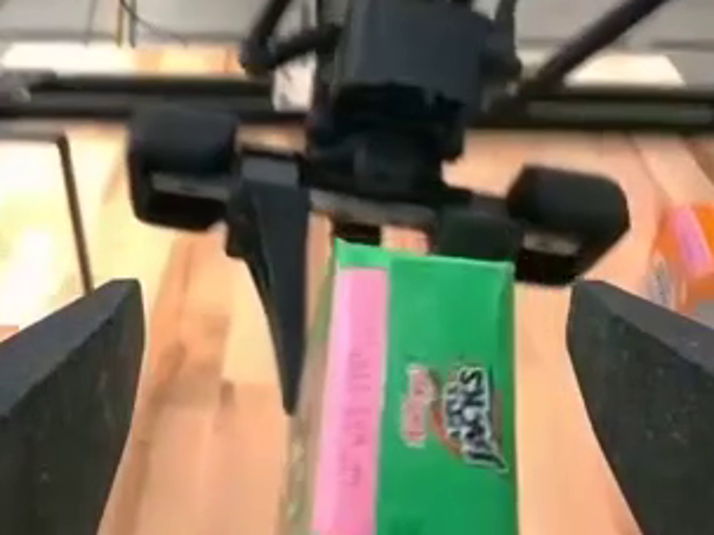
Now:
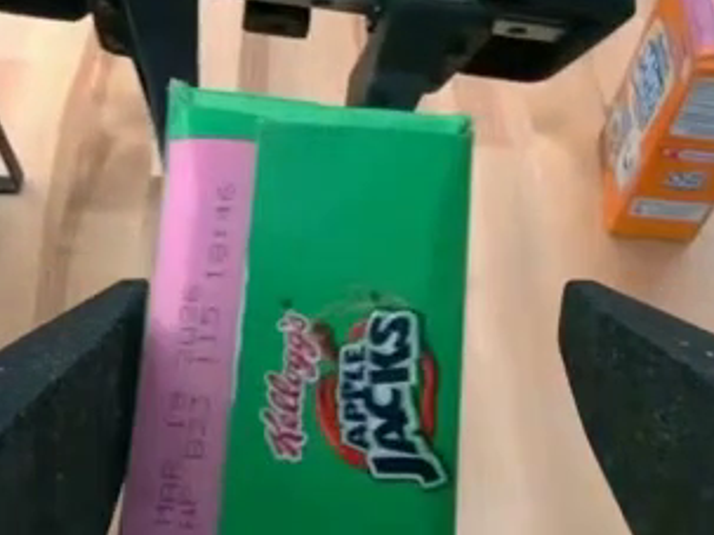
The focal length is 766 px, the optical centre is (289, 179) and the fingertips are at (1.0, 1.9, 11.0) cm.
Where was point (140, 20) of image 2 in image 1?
[267, 228]
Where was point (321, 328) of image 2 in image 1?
[431, 374]
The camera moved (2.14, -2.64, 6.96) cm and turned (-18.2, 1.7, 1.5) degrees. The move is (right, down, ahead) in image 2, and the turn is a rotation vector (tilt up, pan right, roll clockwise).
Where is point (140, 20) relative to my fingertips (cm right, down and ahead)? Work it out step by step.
In image 1: (267, 228)
Lens distortion: small
Corrected for the turn = (267, 228) rotated by (18.2, -1.7, -1.5) degrees = (241, -19)
Disparity in x = 241 - 140 = 101 px
Pixels from centre = 241 - 289 = -48 px
Depth = (focal length * move right - pixels from centre * move ahead) / disparity = (766 * 2.14 - (-48) * 6.96) / 101 = (1639.24 - (-334.08)) / 101 = 1973.32 / 101 = 19.5 cm
Right of the camera = (x - centre x) * depth / focal length = (140 - 289) * 19.5 / 766 = -3.8 cm
Down from the camera = (y - centre y) * depth / focal length = (20 - 179) * 19.5 / 766 = -4.0 cm
Offset = (right, down, depth) - fingertips = (-3.8, -4.0, 19.5) - (1.0, 1.9, 11.0) = (-4.8, -5.9, 8.5) cm
Between the fingers? no
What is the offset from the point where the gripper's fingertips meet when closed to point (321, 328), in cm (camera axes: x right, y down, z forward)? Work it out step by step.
In image 1: (431, 374)
Lens distortion: small
Corrected for the turn = (431, 374) rotated by (18.2, -1.7, -1.5) degrees = (406, 123)
Disparity in y = 123 - 328 = -205 px
Pixels from centre = 123 - 179 = -56 px
Depth = (focal length * move down - pixels from centre * move ahead) / disparity = (766 * (-2.64) - (-56) * 6.96) / (-205) = (-2022.24 - (-389.76)) / (-205) = -1632.48 / (-205) = 8.0 cm
Right of the camera = (x - centre x) * depth / focal length = (321 - 289) * 8.0 / 766 = 0.3 cm
Down from the camera = (y - centre y) * depth / focal length = (328 - 179) * 8.0 / 766 = 1.6 cm
Offset = (right, down, depth) - fingertips = (0.3, 1.6, 8.0) - (1.0, 1.9, 11.0) = (-0.7, -0.3, -3.0) cm
Between the fingers? maybe
